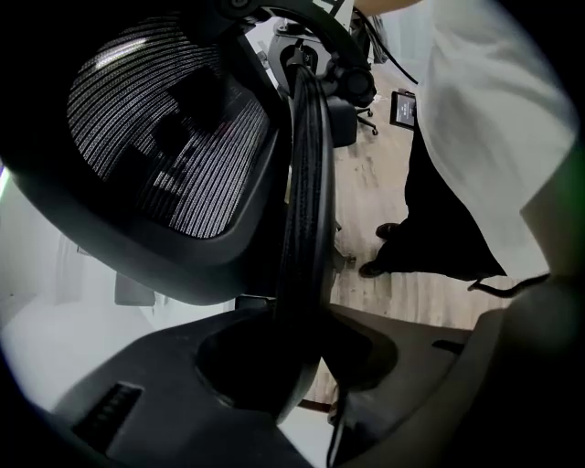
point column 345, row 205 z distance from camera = 48.6 inches.
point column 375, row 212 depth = 44.1 inches.
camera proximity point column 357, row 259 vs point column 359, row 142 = Point column 357, row 259.
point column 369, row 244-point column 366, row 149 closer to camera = Point column 369, row 244.
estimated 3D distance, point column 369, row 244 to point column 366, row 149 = 42.1 inches.
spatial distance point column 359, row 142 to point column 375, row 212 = 35.9 inches.
